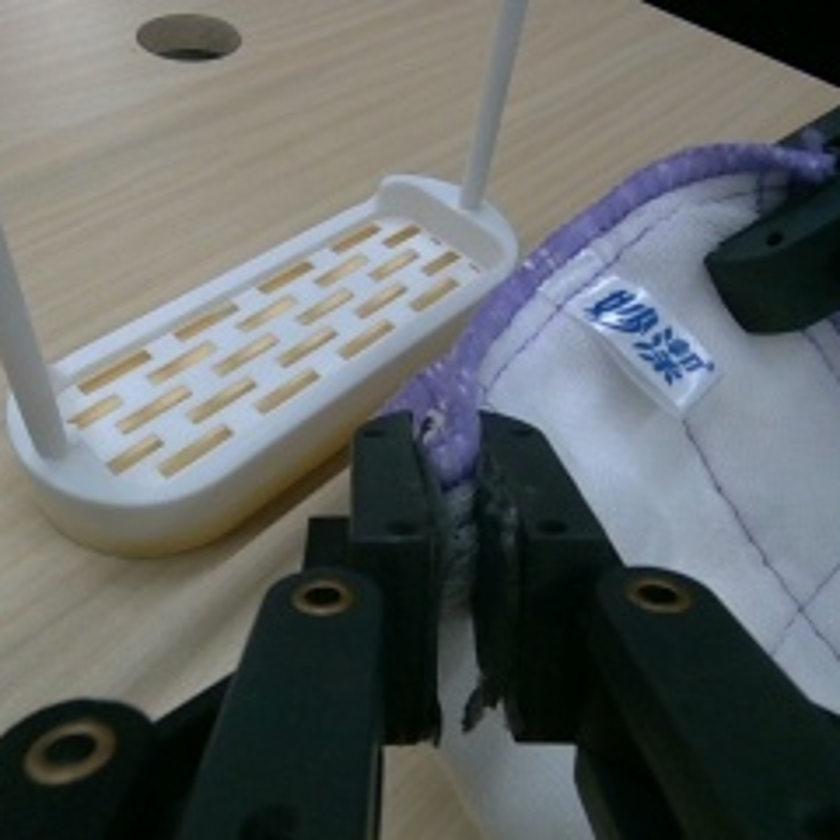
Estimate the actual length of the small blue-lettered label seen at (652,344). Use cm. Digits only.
2.3
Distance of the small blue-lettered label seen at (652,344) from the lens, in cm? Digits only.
11.6
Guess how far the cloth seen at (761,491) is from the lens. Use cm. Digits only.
13.0
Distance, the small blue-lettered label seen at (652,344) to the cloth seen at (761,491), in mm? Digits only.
37
